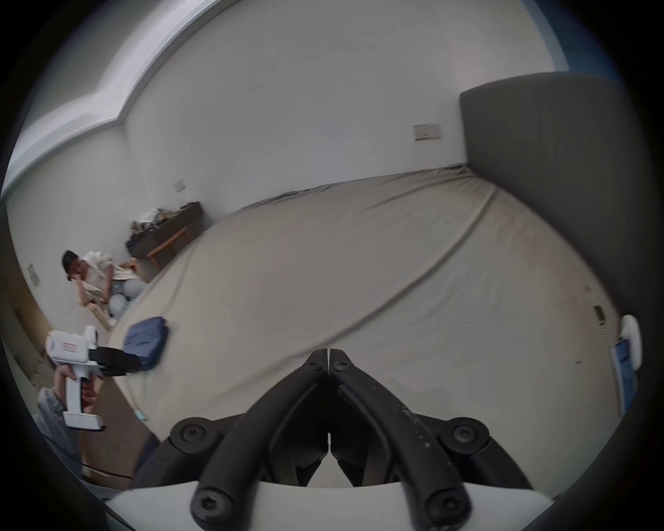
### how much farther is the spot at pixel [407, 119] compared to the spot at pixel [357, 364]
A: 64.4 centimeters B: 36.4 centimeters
A

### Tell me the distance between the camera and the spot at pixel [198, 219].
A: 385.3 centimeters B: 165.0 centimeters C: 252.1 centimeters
B

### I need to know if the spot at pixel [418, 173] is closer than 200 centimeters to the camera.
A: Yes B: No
A

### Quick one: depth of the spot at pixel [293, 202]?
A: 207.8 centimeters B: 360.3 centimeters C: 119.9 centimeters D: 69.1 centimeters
C

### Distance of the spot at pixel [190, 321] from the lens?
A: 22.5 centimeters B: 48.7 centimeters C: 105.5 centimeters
B

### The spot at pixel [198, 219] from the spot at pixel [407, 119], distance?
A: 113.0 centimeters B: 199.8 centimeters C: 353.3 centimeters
B

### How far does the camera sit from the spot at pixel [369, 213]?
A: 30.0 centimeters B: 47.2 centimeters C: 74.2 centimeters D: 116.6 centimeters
C

